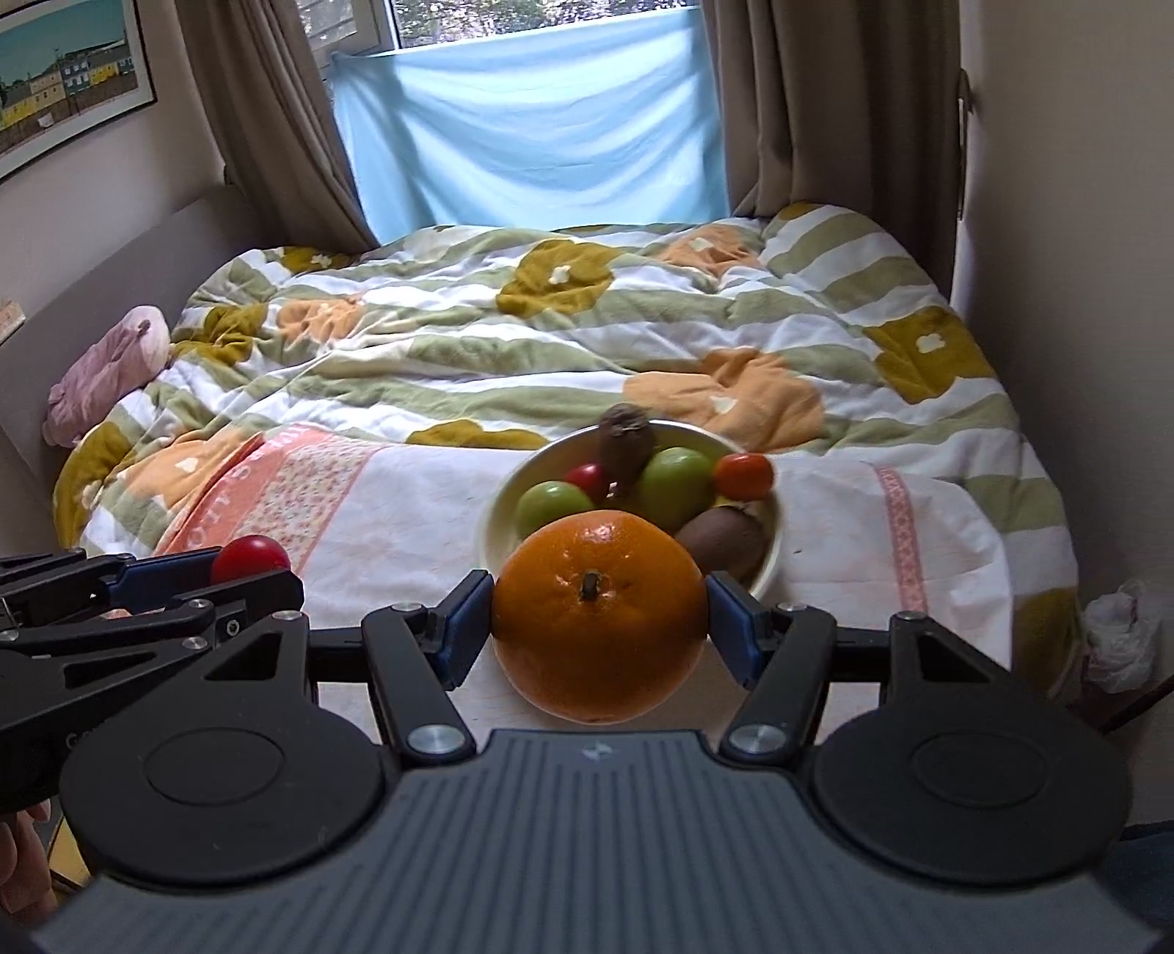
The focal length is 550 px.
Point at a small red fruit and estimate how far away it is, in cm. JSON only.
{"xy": [739, 475], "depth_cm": 33.1}
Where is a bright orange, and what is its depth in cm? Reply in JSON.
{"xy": [596, 601], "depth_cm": 11.6}
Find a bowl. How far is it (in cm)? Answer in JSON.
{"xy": [577, 448], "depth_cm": 41.2}
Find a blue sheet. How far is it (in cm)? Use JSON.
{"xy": [580, 124], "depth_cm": 132.1}
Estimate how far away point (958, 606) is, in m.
0.281
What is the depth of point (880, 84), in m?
0.904
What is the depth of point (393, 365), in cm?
94.2
